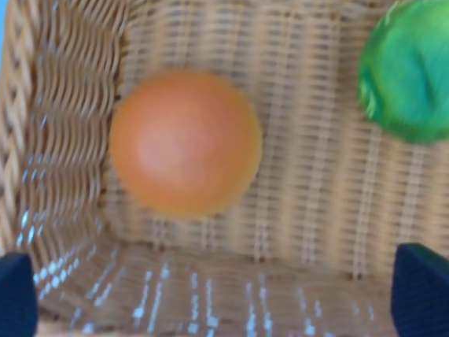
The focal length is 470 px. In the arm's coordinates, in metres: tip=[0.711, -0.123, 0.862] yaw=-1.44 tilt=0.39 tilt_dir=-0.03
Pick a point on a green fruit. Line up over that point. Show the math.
Green fruit: at (408, 70)
Spot straight below the gripper: (195, 225)
Gap right in the image ≈ 0.083 m
Gap up in the image ≈ 0.062 m
Image right, in the arm's axes = (cos(yaw), sin(yaw)) = (cos(-1.44), sin(-1.44)) = (0.130, -0.991)
Image up, in the arm's axes = (-sin(yaw), cos(yaw)) = (0.991, 0.130)
Move = gap right * image right + gap up * image up = 0.083 * (0.130, -0.991) + 0.062 * (0.991, 0.130) = (0.072, -0.074) m
Target = tip + move = (0.711, -0.123) + (0.072, -0.074) = (0.783, -0.197) m
Length of the move = sqrt(0.072^2 + (-0.074)^2) = 0.103 m
Lined up already (within 0.02 m)? 0.103 >= 0.02, so no
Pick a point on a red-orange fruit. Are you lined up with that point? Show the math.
Red-orange fruit: at (185, 142)
Spot straight below the gripper: (195, 225)
Gap right in the image ≈ -0.004 m
Gap up in the image ≈ 0.035 m
Image right, in the arm's axes = (cos(yaw), sin(yaw)) = (cos(-1.44), sin(-1.44)) = (0.130, -0.991)
Image up, in the arm's axes = (-sin(yaw), cos(yaw)) = (0.991, 0.130)
Move = gap right * image right + gap up * image up = -0.004 * (0.130, -0.991) + 0.035 * (0.991, 0.130) = (0.034, 0.009) m
Target = tip + move = (0.711, -0.123) + (0.034, 0.009) = (0.745, -0.114) m
Length of the move = sqrt(0.034^2 + 0.009^2) = 0.035 m
Lined up (within 0.02 m)? 0.035 >= 0.02, so no
